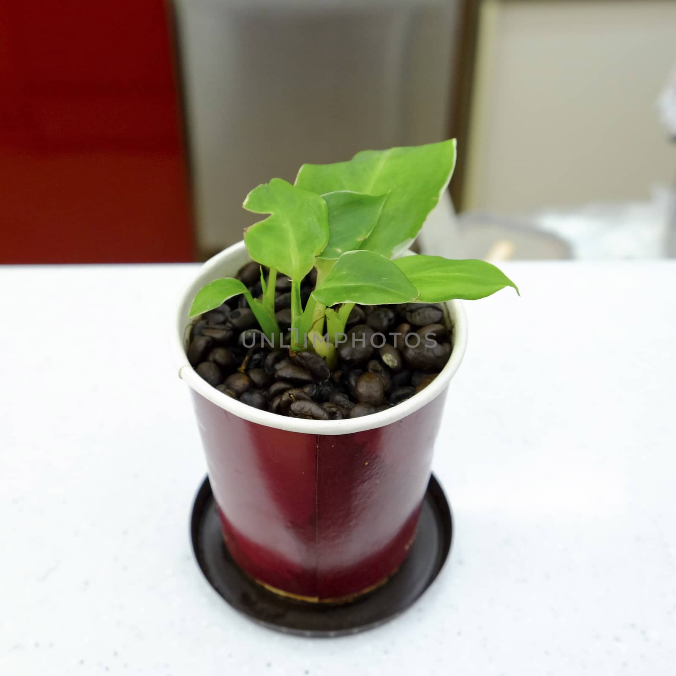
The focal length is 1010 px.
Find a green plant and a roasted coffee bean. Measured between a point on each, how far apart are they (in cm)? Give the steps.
Green plant: pixel (352, 243), depth ≈ 27.9 cm
Roasted coffee bean: pixel (427, 356), depth ≈ 28.9 cm
Difference in the image plane ≈ 3.8 cm
Depth difference = 28.9 - 27.9 = 1.0 cm
Straight-line distance = √(difference in the image plane² + depth difference²) = √(3.8² + 1.0²) = 3.9 cm
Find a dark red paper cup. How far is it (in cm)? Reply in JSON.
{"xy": [317, 475], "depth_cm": 28.1}
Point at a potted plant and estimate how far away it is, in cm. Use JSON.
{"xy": [327, 370], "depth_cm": 29.1}
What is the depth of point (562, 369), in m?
0.409
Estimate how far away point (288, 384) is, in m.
0.287
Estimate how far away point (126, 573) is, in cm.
33.1
